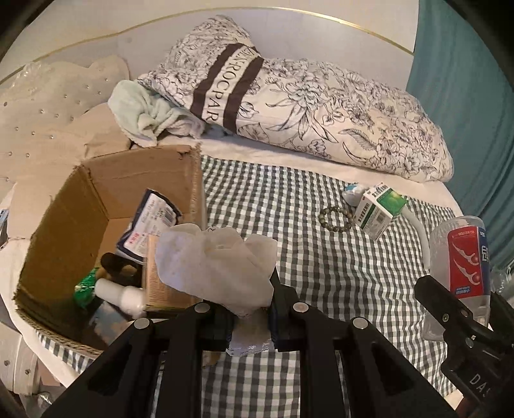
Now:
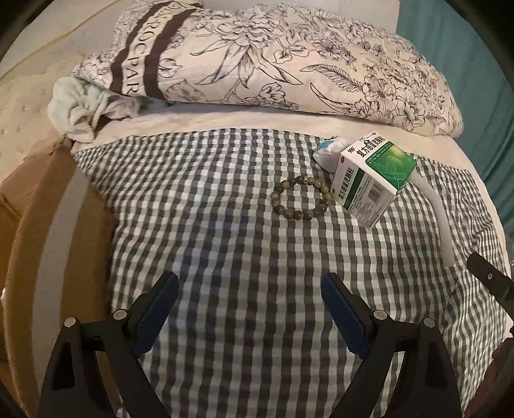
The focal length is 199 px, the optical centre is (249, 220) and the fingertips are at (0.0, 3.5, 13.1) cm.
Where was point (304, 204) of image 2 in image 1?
[337, 223]
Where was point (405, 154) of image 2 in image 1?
[400, 196]
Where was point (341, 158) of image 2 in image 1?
[363, 197]
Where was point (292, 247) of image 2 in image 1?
[333, 246]
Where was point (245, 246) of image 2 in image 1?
[309, 243]
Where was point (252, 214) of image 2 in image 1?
[309, 226]
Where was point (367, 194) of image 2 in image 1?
[376, 219]
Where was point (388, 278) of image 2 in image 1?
[388, 270]
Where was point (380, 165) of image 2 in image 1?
[384, 202]
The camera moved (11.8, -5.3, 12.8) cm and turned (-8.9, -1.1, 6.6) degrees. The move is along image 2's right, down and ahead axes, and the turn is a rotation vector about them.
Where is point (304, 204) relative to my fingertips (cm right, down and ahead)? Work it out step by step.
In image 1: (337, 223)
Lens distortion: too large to triangulate
Estimated depth ≈ 24.8 cm
Right of the camera = (x - centre x) · depth / focal length = (304 - 249) · 24.8 / 199 = 6.9 cm
Down from the camera = (y - centre y) · depth / focal length = (204 - 220) · 24.8 / 199 = -2.0 cm
From the fingertips = (right, down, depth) - fingertips = (6.9, -2.0, 24.8) - (0.0, 3.5, 13.1) = (6.9, -5.5, 11.7) cm
Would the fingertips close on that exact spot? no
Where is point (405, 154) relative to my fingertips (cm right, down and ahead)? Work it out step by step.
In image 1: (400, 196)
Lens distortion: too large to triangulate
Estimated depth ≈ 18.6 cm
Right of the camera ≈ 20.1 cm
Down from the camera ≈ -8.5 cm
From the fingertips = (right, down, depth) - fingertips = (20.1, -8.5, 18.6) - (0.0, 3.5, 13.1) = (20.1, -12.0, 5.5) cm
Would the fingertips close on that exact spot? no
